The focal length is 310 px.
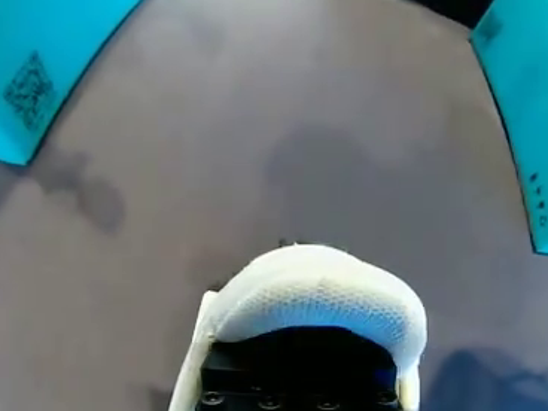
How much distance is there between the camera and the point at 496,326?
0.170 m

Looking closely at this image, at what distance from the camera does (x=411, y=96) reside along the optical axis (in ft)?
0.814

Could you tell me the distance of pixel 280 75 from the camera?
0.237 m

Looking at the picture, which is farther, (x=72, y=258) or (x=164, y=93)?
(x=164, y=93)

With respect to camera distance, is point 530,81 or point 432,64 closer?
point 530,81

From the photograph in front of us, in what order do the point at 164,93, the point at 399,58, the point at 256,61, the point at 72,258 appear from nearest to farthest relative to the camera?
1. the point at 72,258
2. the point at 164,93
3. the point at 256,61
4. the point at 399,58

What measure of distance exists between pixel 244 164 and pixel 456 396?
0.682ft

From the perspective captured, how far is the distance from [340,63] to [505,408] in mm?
316

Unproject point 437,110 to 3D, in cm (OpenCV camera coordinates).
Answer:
(14.5, -8.5, 24.5)

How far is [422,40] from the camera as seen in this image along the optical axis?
29.3 cm

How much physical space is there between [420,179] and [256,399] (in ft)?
0.636

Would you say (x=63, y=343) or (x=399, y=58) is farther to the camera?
(x=399, y=58)

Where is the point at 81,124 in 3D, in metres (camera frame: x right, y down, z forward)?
(-0.148, -0.059, 0.200)

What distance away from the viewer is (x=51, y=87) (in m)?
0.182

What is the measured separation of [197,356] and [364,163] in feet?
0.551

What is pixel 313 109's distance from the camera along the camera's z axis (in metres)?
0.226

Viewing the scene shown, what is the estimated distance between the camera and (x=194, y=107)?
0.215 metres

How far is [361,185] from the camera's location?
0.204 meters

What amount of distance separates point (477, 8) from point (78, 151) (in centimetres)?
53.1

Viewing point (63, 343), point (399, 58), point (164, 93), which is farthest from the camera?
point (399, 58)

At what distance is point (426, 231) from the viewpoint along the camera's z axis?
195 millimetres

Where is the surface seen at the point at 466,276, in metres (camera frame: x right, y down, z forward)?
(0.132, 0.050, 0.184)

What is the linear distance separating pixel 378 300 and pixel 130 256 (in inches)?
5.71
